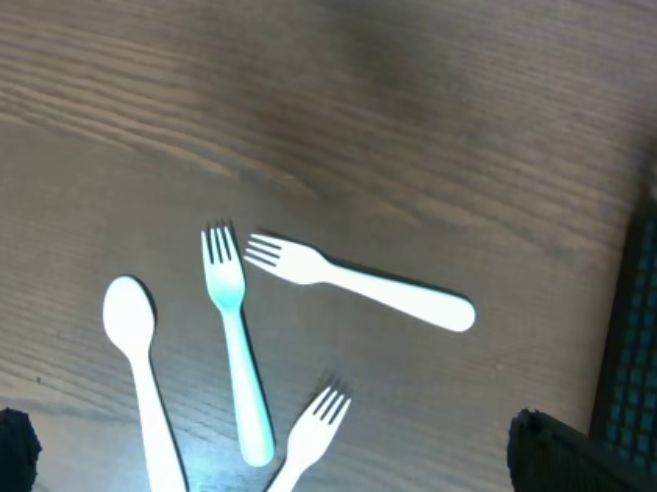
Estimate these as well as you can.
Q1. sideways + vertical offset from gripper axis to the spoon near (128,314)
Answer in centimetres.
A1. left 9.4 centimetres, down 11.5 centimetres

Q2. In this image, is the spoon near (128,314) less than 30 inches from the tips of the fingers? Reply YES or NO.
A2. YES

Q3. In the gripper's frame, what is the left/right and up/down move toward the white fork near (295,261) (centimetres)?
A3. right 2.0 centimetres, down 8.3 centimetres

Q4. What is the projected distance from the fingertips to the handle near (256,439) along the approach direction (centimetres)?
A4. ~17.9 centimetres

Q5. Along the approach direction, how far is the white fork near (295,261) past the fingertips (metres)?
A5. ~0.243 metres

